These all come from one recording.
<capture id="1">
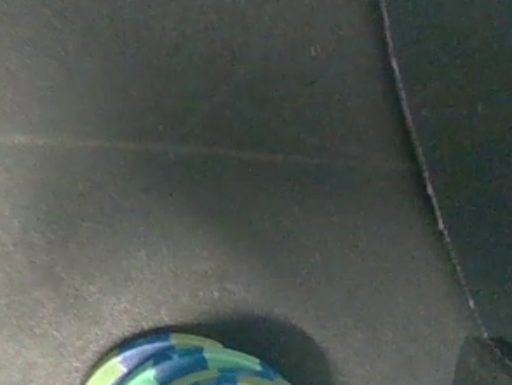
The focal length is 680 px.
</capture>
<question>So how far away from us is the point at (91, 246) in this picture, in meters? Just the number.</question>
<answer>0.125</answer>
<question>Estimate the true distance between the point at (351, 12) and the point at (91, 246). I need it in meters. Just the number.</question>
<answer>0.062</answer>
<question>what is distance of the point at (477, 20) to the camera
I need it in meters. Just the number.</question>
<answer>0.119</answer>
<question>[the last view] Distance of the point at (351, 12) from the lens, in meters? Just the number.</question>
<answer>0.118</answer>
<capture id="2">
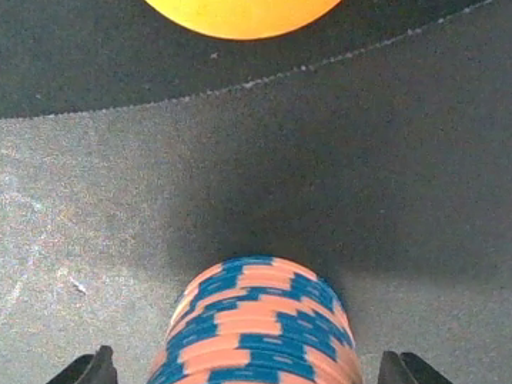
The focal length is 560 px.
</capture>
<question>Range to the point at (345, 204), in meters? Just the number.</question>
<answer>0.114</answer>
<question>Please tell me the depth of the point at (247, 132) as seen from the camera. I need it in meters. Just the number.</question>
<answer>0.109</answer>
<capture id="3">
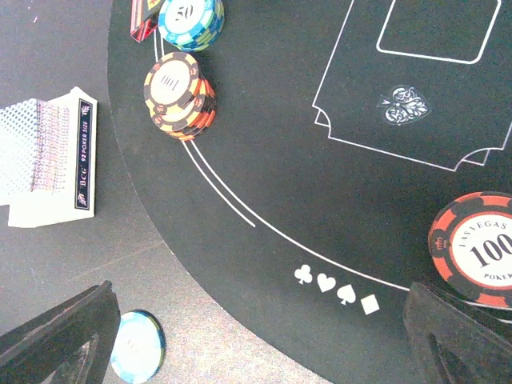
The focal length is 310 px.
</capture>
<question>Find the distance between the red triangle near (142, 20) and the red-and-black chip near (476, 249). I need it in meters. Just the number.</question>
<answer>0.235</answer>
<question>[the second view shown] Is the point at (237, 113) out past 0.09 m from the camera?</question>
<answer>Yep.</answer>
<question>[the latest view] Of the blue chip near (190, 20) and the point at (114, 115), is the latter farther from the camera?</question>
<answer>Yep.</answer>
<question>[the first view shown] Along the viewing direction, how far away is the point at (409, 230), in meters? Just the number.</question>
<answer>0.130</answer>
